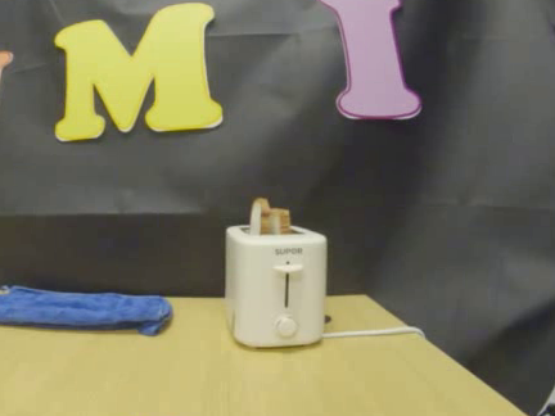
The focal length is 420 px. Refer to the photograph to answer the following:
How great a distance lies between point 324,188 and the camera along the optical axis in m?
0.718

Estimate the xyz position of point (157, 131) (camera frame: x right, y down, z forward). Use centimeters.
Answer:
(-21.9, -16.7, 73.9)

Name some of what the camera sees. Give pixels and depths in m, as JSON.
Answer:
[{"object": "white toaster", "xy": [278, 284], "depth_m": 0.500}, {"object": "folded blue cloth", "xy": [66, 310], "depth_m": 0.559}]

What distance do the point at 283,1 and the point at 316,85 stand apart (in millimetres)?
217

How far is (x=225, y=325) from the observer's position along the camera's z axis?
600mm

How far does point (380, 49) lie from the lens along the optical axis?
0.678 meters

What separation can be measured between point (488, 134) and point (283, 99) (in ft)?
1.275

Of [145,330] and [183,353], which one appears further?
[145,330]

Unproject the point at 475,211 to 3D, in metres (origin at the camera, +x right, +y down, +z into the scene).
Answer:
(0.368, -0.004, 0.686)

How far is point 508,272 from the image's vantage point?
678 mm

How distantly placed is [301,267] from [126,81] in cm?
54.8

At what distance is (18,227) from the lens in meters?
0.727

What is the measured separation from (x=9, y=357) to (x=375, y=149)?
672 millimetres

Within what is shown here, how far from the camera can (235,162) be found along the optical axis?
0.721 m

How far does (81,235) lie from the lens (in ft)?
2.387

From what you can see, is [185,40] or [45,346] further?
[185,40]

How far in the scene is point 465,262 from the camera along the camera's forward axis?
692 millimetres

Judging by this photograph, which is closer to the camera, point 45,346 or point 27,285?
point 45,346
